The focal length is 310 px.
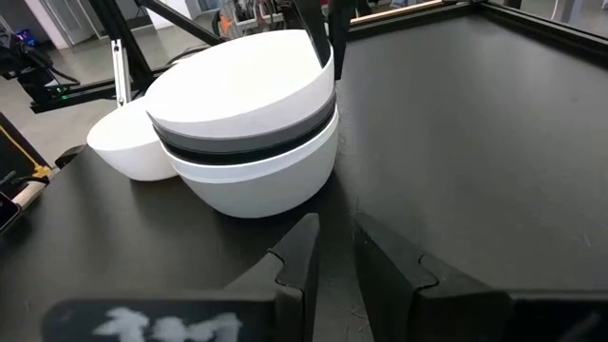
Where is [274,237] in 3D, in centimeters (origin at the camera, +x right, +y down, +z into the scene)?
(-2.7, 5.3, 25.4)

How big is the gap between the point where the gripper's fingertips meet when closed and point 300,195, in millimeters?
146

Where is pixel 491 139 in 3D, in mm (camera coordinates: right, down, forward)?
(176, -32, 293)

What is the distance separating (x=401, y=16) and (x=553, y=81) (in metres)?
0.36

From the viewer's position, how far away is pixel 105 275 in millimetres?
258

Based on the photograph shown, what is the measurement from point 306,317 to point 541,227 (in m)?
0.22

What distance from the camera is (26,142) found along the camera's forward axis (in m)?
2.16

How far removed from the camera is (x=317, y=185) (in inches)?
10.58

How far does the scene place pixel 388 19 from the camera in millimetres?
629

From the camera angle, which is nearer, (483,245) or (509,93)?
(483,245)

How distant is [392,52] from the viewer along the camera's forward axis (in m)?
0.51

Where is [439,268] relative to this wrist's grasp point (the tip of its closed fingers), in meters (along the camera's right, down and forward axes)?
(0.018, 0.002, -0.043)

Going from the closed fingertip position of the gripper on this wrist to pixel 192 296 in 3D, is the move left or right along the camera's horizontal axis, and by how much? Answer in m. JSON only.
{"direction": "left", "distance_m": 0.024}

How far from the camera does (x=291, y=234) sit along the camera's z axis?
0.283 ft

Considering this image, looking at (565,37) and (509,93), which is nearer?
(509,93)

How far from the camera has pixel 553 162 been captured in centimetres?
25.4

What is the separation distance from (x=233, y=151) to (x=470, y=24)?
53.0 centimetres

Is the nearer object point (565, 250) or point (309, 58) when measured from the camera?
point (565, 250)

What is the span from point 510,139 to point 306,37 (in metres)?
0.21

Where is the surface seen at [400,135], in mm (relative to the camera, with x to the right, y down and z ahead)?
(99, -40, 327)

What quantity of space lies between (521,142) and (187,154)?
0.937 ft

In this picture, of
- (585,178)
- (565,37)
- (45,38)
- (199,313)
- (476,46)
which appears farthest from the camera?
(45,38)

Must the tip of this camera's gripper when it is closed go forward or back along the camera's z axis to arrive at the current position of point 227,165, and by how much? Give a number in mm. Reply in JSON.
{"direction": "forward", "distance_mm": 98}

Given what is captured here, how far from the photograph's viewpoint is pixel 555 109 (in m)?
0.31

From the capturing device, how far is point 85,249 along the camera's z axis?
28.9 cm

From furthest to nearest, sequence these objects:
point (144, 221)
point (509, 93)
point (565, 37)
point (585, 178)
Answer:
point (565, 37)
point (509, 93)
point (144, 221)
point (585, 178)

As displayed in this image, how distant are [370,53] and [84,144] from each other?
48.4 cm
